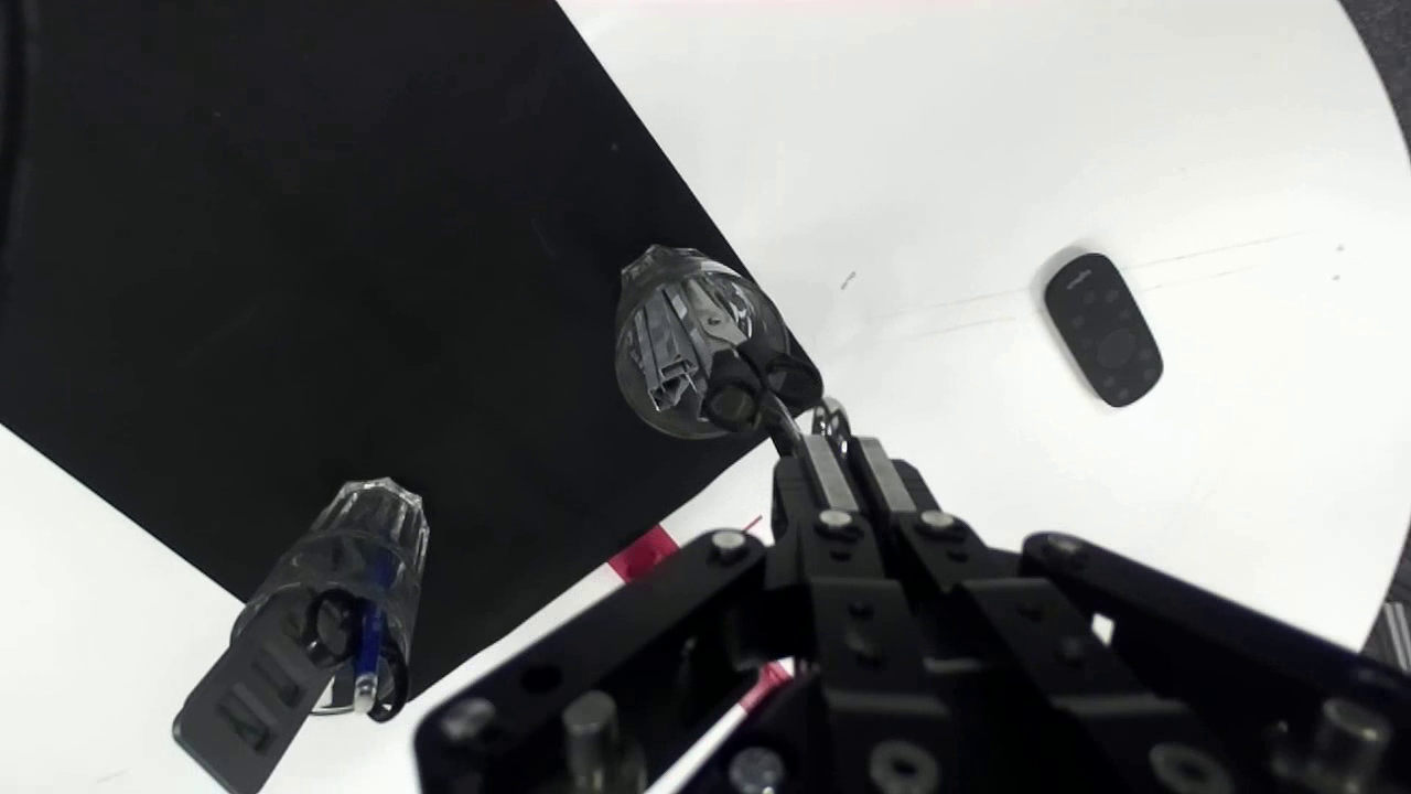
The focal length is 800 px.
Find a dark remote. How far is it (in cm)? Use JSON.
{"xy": [1089, 301], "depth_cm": 52.0}
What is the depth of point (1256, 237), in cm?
53.1
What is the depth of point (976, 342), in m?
0.52
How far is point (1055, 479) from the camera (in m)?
0.58
